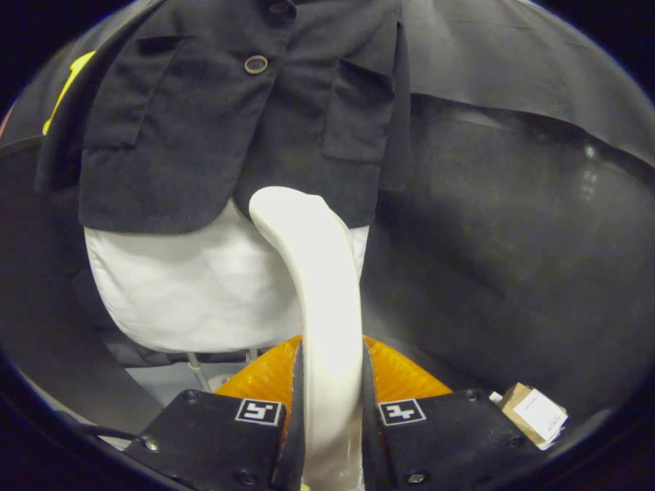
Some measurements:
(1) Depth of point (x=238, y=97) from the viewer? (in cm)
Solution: 16cm.
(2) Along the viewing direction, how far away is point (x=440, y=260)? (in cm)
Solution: 51cm.
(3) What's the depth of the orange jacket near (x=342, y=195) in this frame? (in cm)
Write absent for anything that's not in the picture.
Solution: absent
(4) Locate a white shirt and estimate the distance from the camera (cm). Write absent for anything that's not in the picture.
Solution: (x=186, y=290), 21cm
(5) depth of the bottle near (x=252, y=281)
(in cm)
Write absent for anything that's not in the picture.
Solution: absent
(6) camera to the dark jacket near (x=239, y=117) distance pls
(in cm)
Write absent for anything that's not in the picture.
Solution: 17cm.
